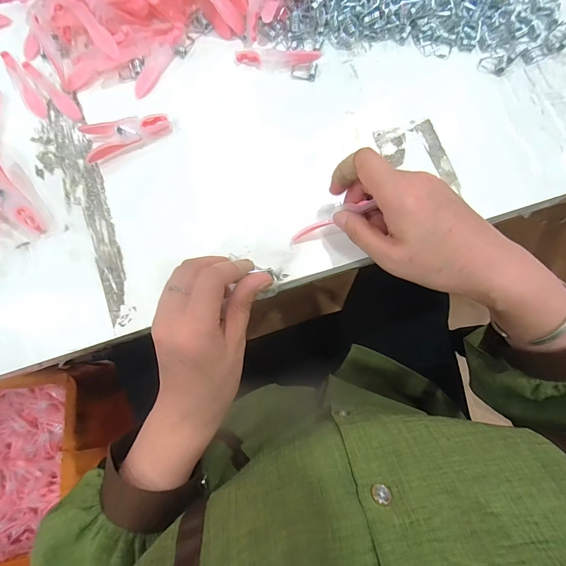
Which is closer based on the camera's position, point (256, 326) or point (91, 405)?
point (91, 405)

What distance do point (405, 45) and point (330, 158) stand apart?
0.455 feet

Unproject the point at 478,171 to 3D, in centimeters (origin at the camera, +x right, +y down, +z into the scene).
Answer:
(17.5, -10.0, 29.1)

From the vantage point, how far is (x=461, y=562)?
16.5 centimetres

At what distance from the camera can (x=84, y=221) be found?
284 mm

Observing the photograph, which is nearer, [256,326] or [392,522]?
[392,522]

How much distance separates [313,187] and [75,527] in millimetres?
312

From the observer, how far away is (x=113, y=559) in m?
0.21

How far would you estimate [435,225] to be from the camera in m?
0.20

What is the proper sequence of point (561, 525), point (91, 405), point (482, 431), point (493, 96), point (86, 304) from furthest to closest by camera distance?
point (91, 405)
point (493, 96)
point (86, 304)
point (482, 431)
point (561, 525)

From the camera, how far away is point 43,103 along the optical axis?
30.3 centimetres

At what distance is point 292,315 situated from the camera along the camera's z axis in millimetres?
1023

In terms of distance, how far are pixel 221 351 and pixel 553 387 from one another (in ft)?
0.80

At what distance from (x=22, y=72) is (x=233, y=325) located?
321 mm

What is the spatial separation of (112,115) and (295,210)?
19.3 centimetres

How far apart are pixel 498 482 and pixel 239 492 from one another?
0.498 ft

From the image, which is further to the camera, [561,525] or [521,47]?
[521,47]

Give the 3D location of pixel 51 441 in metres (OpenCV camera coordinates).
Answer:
(-0.565, 0.387, 0.794)

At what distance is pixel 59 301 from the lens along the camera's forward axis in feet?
0.89

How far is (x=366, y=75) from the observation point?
12.03 inches

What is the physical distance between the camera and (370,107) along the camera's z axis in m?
0.30

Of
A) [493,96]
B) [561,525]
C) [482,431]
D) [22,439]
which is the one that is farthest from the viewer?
[22,439]

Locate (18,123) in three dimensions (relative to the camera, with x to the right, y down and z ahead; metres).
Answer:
(-0.243, -0.146, 0.299)
